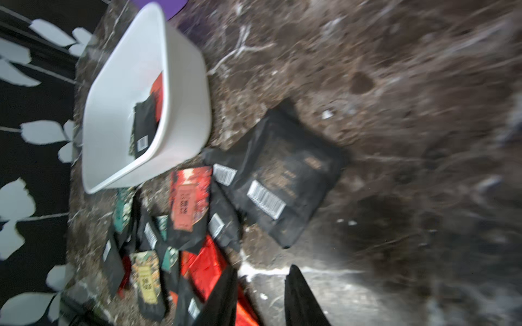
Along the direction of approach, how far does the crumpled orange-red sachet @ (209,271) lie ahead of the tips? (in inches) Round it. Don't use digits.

Two inches.

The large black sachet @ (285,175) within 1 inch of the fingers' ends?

No.

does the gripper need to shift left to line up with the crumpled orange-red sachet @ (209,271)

Yes.

